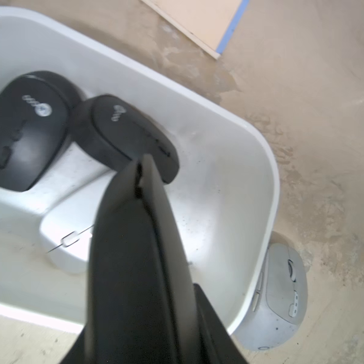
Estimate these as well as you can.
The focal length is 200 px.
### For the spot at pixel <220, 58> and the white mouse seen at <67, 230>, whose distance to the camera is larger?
the spot at pixel <220, 58>

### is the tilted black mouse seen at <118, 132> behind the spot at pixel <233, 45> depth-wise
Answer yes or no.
no

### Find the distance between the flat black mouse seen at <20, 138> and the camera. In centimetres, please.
roughly 14.2 cm

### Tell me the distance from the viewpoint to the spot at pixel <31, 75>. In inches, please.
roughly 5.7 in

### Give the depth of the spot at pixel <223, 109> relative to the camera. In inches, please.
roughly 6.4 in

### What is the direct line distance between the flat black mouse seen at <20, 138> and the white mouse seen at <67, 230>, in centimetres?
roughly 7.6 cm

